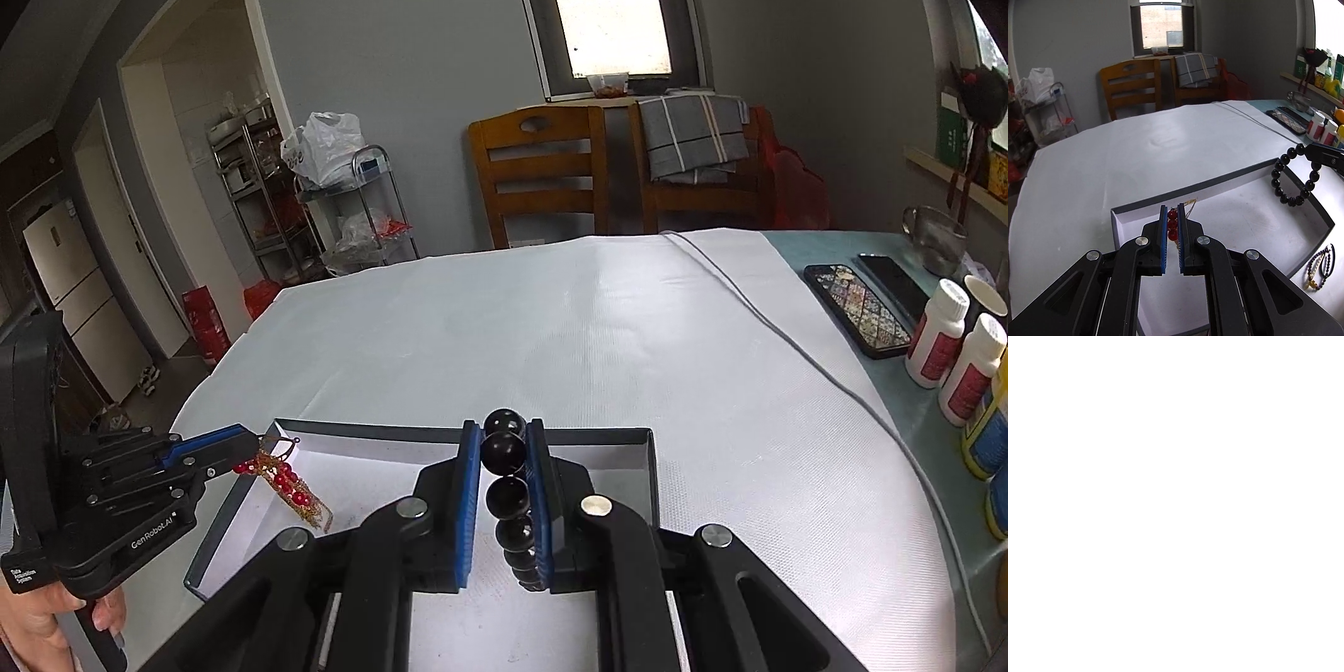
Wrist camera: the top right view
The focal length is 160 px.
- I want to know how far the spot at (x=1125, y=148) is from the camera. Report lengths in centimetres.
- The camera is 35 centimetres from the spot at (x=1125, y=148).
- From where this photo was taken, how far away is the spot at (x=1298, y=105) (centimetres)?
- Roughly 56 centimetres from the viewpoint.
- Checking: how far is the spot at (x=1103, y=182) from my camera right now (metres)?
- The depth is 0.28 metres.
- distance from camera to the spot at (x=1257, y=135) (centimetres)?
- About 38 centimetres.
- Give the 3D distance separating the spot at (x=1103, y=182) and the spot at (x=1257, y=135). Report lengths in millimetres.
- I'd say 389 millimetres.
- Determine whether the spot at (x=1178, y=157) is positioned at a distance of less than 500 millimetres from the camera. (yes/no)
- Yes.
